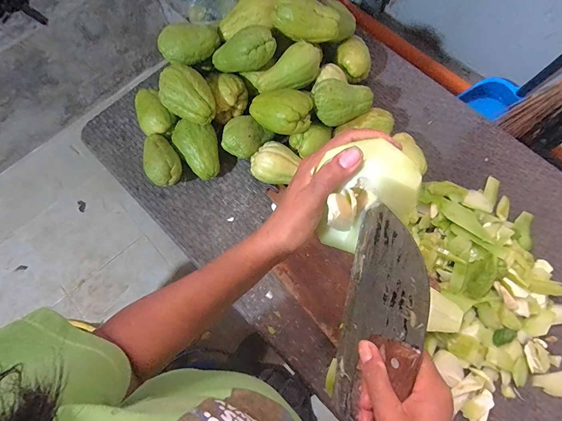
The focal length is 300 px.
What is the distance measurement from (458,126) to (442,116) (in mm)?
46

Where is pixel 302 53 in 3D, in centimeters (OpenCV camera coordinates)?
(4.5, -32.6, 62.7)

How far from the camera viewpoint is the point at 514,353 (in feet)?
1.885

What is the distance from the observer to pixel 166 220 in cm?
67.0

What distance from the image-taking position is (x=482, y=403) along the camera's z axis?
55.5 cm

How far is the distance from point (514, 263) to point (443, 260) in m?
0.122

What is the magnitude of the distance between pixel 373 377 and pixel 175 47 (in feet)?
2.216

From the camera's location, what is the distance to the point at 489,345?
1.867 feet

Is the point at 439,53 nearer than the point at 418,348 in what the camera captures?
No

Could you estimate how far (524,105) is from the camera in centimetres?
98.5

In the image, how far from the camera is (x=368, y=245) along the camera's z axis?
271 mm

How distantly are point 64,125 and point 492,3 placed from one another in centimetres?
183.7

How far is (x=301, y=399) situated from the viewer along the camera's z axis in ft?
1.706

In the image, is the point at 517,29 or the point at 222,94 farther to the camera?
the point at 517,29

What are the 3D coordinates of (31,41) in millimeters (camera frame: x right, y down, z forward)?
(-952, -646, 1154)

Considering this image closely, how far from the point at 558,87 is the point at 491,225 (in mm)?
640

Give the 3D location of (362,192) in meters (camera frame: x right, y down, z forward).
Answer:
(0.071, -0.016, 0.263)

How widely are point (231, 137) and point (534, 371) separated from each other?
74.9cm

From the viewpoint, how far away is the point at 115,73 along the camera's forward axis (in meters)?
1.459

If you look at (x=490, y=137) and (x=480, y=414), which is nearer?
(x=480, y=414)

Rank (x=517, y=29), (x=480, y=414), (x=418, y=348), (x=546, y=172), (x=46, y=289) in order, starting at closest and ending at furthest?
(x=418, y=348) < (x=480, y=414) < (x=546, y=172) < (x=517, y=29) < (x=46, y=289)

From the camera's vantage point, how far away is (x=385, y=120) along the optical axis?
0.657 metres

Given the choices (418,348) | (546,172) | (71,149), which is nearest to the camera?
(418,348)
